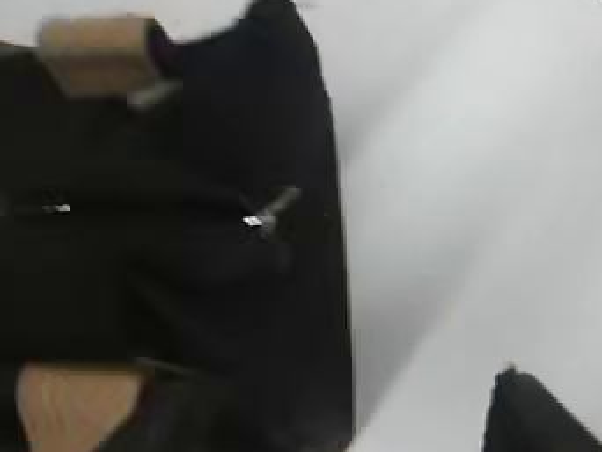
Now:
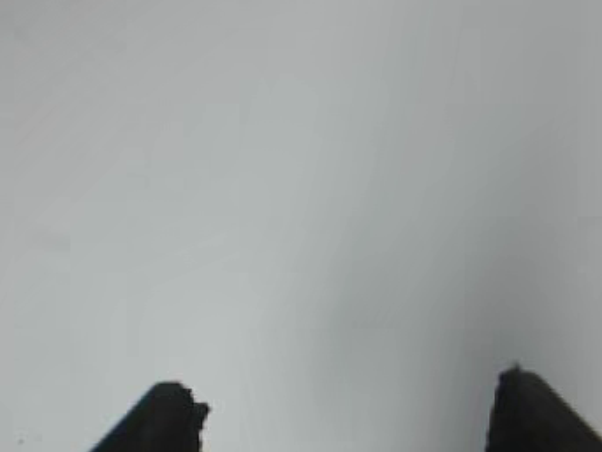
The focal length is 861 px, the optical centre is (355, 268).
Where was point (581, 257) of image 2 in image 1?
out of view
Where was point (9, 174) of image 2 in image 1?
out of view
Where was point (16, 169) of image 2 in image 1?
out of view
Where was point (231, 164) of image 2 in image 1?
out of view
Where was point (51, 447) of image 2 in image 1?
out of view
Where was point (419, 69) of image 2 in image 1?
out of view
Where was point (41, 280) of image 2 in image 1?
out of view
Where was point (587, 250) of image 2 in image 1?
out of view
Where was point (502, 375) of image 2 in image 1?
on the gripper
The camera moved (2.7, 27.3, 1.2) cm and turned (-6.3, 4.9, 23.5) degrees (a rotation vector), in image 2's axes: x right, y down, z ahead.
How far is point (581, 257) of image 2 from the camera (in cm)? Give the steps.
Same point in image 1: out of view, so can't triangulate
Depth ≈ 35.0 cm
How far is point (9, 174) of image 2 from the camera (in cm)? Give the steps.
Same point in image 1: out of view, so can't triangulate
Depth ≈ 35.5 cm
